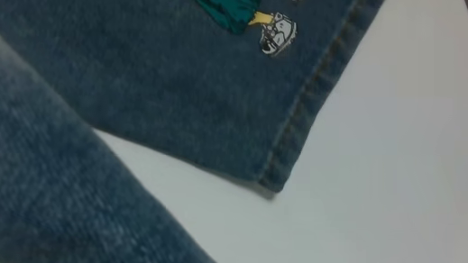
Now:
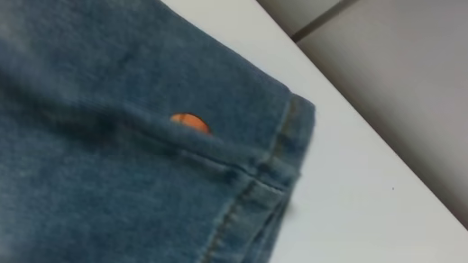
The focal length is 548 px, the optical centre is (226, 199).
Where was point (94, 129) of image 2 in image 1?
out of view
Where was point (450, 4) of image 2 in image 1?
out of view
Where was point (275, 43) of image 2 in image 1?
out of view
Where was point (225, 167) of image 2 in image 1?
out of view
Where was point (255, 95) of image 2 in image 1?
out of view
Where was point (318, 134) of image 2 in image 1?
out of view
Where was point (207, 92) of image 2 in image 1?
out of view
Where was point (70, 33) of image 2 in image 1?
out of view
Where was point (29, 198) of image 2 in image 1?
out of view
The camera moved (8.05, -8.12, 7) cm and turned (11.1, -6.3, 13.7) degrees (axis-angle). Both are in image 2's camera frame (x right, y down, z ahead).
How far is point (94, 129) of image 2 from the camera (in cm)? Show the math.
Same point in image 1: out of view, so can't triangulate
Depth by eye ≈ 24.1 cm
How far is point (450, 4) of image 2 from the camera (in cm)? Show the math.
Same point in image 1: out of view, so can't triangulate
Depth by eye ≈ 24.1 cm
